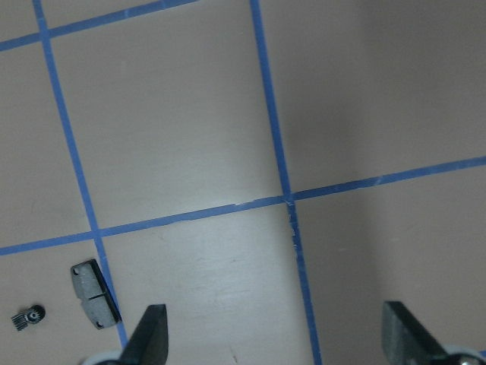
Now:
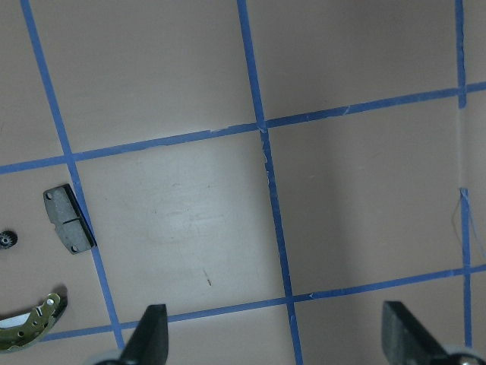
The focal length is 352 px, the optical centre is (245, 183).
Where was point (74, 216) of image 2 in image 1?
[100, 292]
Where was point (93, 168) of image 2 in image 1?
[119, 243]
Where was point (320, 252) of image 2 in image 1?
[354, 329]
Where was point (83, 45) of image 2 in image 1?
[110, 125]
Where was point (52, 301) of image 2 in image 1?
out of view
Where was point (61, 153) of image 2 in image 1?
[89, 230]
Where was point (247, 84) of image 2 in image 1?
[272, 158]
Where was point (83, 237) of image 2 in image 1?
[109, 313]
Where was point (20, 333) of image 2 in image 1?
out of view
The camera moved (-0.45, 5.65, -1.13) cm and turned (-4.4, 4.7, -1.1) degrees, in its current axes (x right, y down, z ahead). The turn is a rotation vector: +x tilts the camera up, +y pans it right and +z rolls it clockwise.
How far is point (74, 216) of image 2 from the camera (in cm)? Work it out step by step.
Match in image 1: (100, 292)
Lens distortion: small
Corrected for the turn = (100, 292) rotated by (4.4, -4.7, 1.1) degrees = (67, 263)
Parallax in y = 263 - 216 = 47 px
Pixels from centre = 263 - 183 = 80 px
Depth = (focal length * move down - pixels from centre * move ahead) / parallax = (352 * 5.65 - 80 * (-1.13)) / 47 = (1988.8 - (-90.4)) / 47 = 2079.2 / 47 = 44.2 cm
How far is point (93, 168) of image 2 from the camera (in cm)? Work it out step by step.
Match in image 1: (119, 243)
Lens distortion: small
Corrected for the turn = (119, 243) rotated by (4.4, -4.7, 1.1) degrees = (86, 214)
Parallax in y = 214 - 168 = 46 px
Pixels from centre = 214 - 183 = 31 px
Depth = (focal length * move down - pixels from centre * move ahead) / parallax = (352 * 5.65 - 31 * (-1.13)) / 46 = (1988.8 - (-35.03)) / 46 = 2023.83 / 46 = 44.0 cm
